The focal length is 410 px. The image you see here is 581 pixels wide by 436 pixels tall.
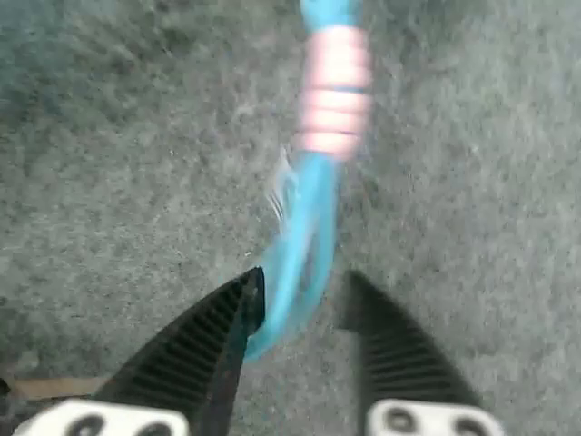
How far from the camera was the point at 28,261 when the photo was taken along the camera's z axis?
0.620 ft

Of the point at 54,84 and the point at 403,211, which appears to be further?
the point at 403,211

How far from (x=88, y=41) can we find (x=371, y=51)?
0.443ft

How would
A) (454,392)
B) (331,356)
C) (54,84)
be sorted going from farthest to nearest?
(331,356)
(54,84)
(454,392)

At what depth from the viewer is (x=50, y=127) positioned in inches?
7.27

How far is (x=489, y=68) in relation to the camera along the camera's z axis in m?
0.227

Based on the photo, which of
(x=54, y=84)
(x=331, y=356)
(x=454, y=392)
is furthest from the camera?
(x=331, y=356)

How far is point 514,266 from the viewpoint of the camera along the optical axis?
242 mm

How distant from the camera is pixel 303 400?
0.726 ft

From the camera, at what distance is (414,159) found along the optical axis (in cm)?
22.3

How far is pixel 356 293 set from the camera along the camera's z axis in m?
0.123

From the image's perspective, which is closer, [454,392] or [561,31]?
[454,392]

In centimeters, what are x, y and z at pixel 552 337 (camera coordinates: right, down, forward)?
(15.6, 7.3, 25.2)

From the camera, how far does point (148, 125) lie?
19.3 cm

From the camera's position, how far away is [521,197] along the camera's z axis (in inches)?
9.39

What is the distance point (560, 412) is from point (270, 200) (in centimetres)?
23.1

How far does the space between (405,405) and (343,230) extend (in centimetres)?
14.5

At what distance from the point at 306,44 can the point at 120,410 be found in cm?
18.2

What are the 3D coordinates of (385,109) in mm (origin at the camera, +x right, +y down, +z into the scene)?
(45, -58, 217)

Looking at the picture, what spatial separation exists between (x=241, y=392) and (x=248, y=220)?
3.55 inches

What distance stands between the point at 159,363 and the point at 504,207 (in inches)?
8.39

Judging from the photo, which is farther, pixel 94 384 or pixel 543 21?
pixel 543 21

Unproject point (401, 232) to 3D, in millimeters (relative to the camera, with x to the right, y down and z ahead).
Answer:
(56, 8, 225)
